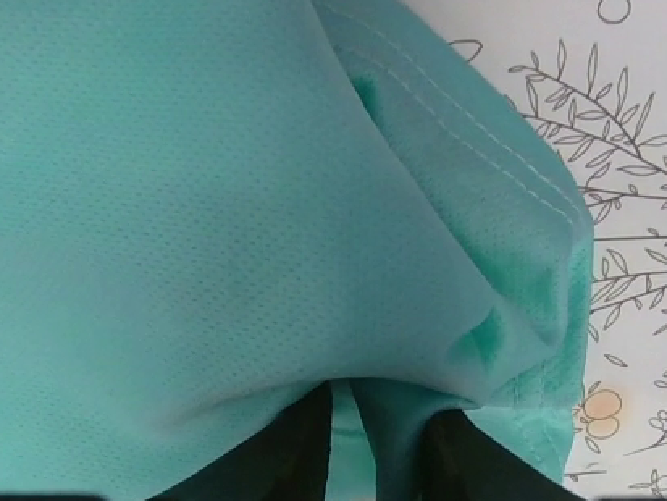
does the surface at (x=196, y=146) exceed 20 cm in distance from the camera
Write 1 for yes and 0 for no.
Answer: 0
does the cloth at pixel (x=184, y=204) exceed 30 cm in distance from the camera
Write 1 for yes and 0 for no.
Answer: 0
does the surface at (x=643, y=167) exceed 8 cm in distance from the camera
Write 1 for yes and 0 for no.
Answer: 1
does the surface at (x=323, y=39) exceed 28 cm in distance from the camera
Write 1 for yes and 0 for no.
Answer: 0
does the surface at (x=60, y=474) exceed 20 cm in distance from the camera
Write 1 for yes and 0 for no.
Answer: 0
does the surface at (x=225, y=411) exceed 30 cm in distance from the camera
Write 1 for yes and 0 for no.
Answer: 0
